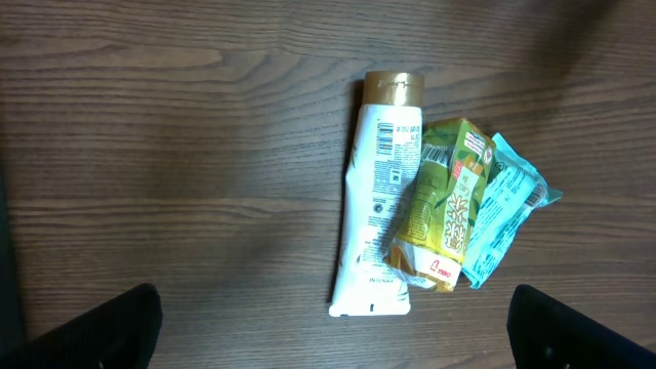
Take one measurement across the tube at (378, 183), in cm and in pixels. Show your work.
Real span ≈ 20.5 cm
Endpoints: (369, 315), (386, 72)
Span in the image = √((386 − 369)² + (315 − 72)²) = 244 px
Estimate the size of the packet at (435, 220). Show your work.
Real span ≈ 13.2 cm
Endpoints: (416, 284), (467, 120)
Span in the image = √((467 − 416)² + (284 − 120)²) = 172 px
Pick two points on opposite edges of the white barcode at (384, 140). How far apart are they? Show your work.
Real span ≈ 2.4 cm
Endpoints: (384, 123), (384, 154)
Span in the image = 154 − 123 = 31 px
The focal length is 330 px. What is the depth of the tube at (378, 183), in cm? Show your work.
Depth = focal length × real span / span in the image = 330 × 20.5 / 244 = 27.7 cm
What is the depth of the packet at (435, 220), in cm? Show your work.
Depth = focal length × real span / span in the image = 330 × 13.2 / 172 = 25.3 cm
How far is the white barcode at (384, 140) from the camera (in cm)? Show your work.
Depth = focal length × real span / span in the image = 330 × 2.4 / 31 = 25.5 cm
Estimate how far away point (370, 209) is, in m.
0.274
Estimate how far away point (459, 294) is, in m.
0.325
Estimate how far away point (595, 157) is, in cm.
33.7
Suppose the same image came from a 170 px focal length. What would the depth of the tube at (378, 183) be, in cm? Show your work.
Depth = focal length × real span / span in the image = 170 × 20.5 / 244 = 14.3 cm
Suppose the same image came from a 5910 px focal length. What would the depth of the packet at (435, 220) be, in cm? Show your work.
Depth = focal length × real span / span in the image = 5910 × 13.2 / 172 = 453.6 cm
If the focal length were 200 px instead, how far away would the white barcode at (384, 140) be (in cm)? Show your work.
Depth = focal length × real span / span in the image = 200 × 2.4 / 31 = 15.5 cm
